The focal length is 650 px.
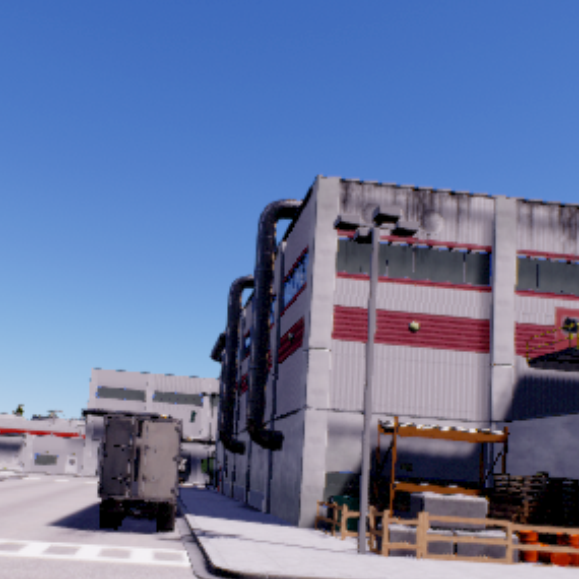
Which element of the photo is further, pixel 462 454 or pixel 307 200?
pixel 307 200

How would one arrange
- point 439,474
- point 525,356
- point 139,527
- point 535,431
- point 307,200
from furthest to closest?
1. point 307,200
2. point 525,356
3. point 439,474
4. point 535,431
5. point 139,527

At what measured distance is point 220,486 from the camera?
5617 cm

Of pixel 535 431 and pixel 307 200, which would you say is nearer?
pixel 535 431

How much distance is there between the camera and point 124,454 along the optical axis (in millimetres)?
20807

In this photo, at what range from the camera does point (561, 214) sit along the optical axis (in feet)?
104

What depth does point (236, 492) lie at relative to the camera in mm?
46454

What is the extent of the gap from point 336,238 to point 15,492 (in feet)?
84.7

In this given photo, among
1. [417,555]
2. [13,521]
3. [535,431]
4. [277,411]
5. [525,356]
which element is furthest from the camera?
[277,411]

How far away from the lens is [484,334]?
29342 mm

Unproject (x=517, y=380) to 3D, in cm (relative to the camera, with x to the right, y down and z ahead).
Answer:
(971, 419, 2908)

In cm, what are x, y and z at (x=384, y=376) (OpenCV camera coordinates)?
(396, 389, 2793)

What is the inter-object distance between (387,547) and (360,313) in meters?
12.2

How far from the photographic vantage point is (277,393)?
113 feet

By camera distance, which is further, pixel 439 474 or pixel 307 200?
pixel 307 200

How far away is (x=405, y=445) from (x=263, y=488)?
11.3 m

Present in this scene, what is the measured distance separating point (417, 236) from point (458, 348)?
518cm

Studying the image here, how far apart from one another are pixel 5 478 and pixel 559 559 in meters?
51.3

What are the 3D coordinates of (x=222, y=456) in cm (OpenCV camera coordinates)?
(-612, 1530, 5701)

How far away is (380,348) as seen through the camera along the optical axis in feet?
92.6

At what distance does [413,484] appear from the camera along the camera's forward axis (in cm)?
2492

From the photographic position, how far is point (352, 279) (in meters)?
28.8

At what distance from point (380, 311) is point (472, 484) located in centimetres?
829
